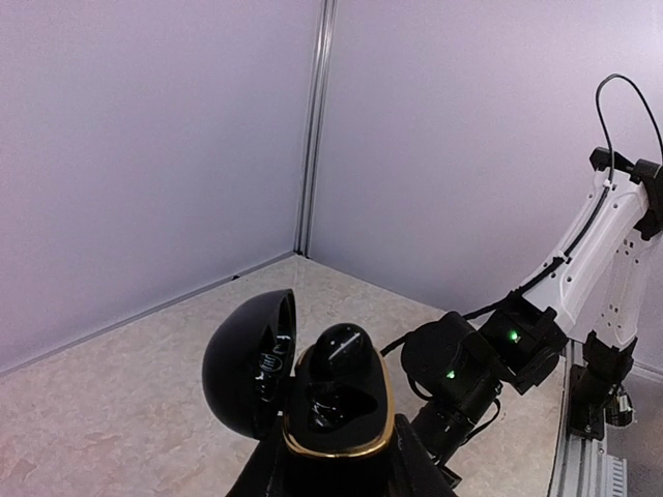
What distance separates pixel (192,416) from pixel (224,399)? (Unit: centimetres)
It's about 42.3 centimetres.
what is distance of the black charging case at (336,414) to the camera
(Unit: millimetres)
75 millimetres.
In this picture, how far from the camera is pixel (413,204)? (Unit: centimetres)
It's about 83.4 centimetres away.
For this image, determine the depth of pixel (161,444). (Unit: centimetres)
About 37.1 centimetres from the camera.
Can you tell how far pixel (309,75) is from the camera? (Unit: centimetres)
I'd say 85.2 centimetres.
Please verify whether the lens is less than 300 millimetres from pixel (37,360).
no
